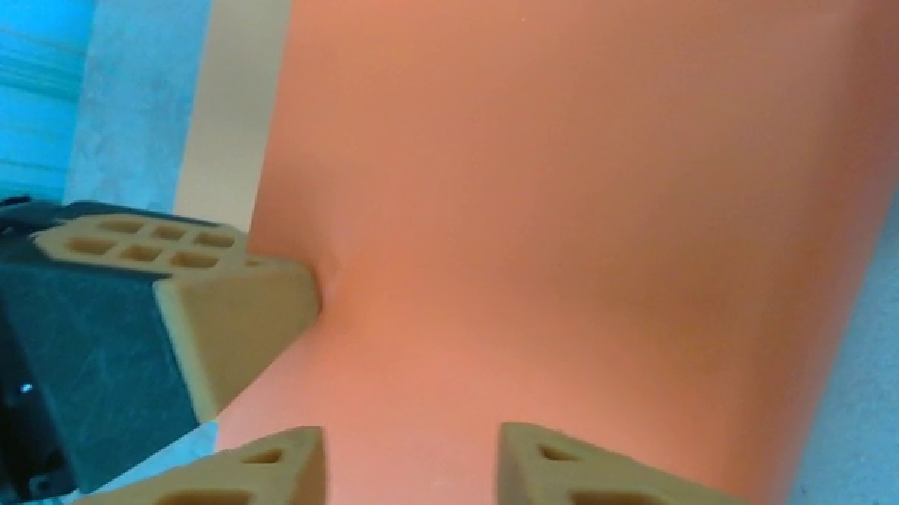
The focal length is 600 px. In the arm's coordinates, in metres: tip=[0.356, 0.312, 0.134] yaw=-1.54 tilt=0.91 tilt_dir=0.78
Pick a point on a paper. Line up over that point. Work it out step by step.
Paper: at (565, 179)
Where the gripper would land: (578, 413)
Gap right in the image ~ 0.004 m
Gap up in the image ~ 0.052 m
Image right, in the arm's axes = (cos(yaw), sin(yaw)) = (cos(-1.54), sin(-1.54)) = (0.031, -1.000)
Image up, in the arm's axes = (-sin(yaw), cos(yaw)) = (1.000, 0.031)
Move = gap right * image right + gap up * image up = 0.004 * (0.031, -1.000) + 0.052 * (1.000, 0.031) = (0.052, -0.002) m
New position = tip + move = (0.356, 0.312) + (0.052, -0.002) = (0.408, 0.310) m
Distance to move = sqrt(0.052**2 + (-0.002)**2) = 0.052 m
Lined up before moving (within 0.02 m)? 0.052 >= 0.02, so no
